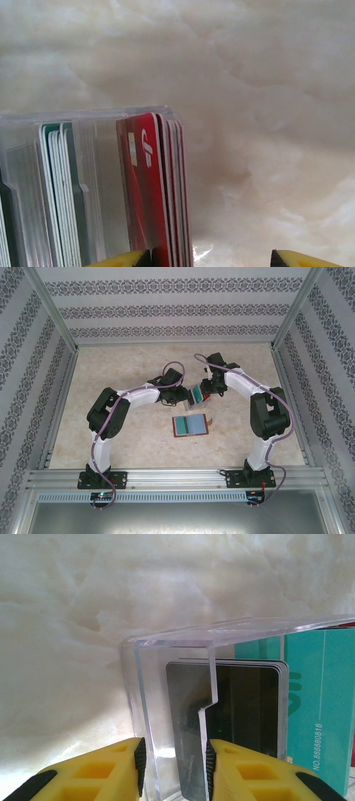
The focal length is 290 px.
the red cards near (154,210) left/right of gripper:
left
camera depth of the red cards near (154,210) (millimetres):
90
